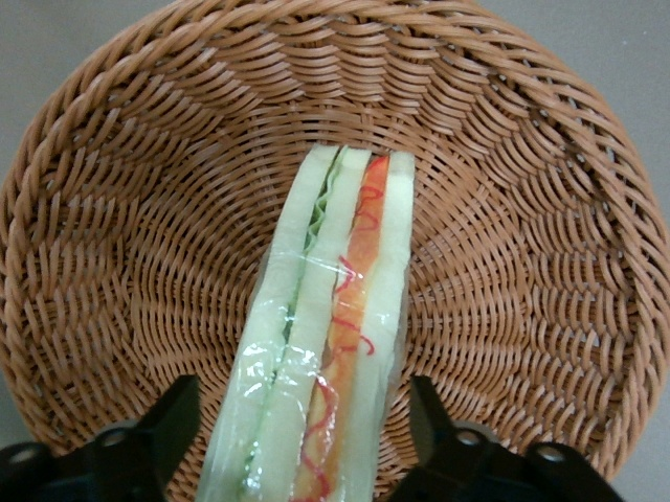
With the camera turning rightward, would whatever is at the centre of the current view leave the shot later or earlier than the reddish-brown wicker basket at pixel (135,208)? later
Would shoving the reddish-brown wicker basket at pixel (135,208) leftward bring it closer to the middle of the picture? no
